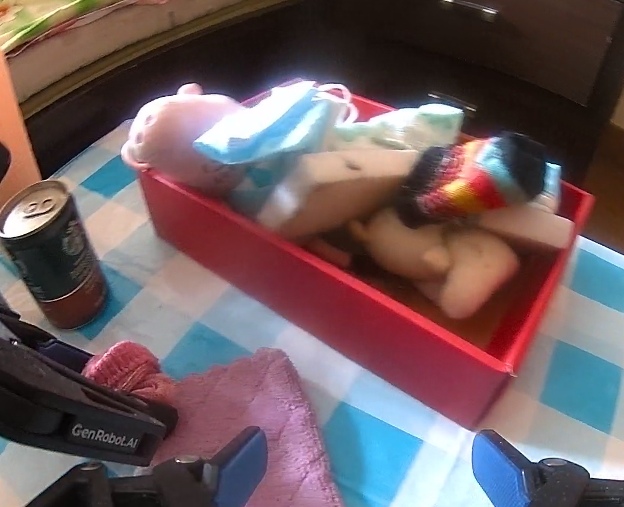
Please tell me the depth of the surface at (435,447) as seen from the camera.
1: 227 mm 2: 130 mm 3: 394 mm 4: 684 mm
Answer: 1
Could you tell me how far apart the surface at (574,282) and the surface at (172,71) really are?
1: 545 mm 2: 276 mm
Answer: 1
Looking at this photo, is the surface at (574,282) or the surface at (170,384) farther from where the picture was taken?
1: the surface at (170,384) 2: the surface at (574,282)
Answer: 2
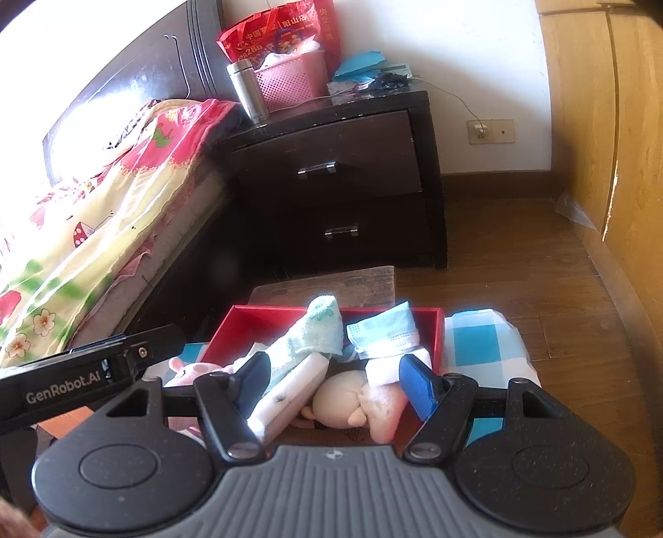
Please tell me the depth of the surface at (485,376) as seen from the camera.
1: 101 mm 2: 529 mm 3: 175 mm 4: 304 mm
Answer: 4
Could you tell me how far apart the surface at (172,154) and the surface at (330,133) really are?
1: 202 mm 2: 376 mm
Answer: 2
